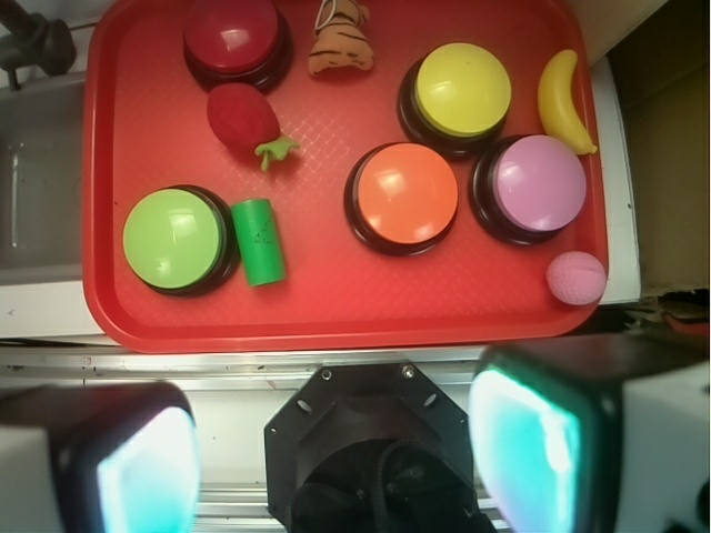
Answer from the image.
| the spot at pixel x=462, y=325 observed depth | 11.0 inches |
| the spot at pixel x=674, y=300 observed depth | 11.3 inches |
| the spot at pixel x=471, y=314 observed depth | 11.3 inches |
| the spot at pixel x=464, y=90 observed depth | 10.1 inches |
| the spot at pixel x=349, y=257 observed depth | 11.3 inches |
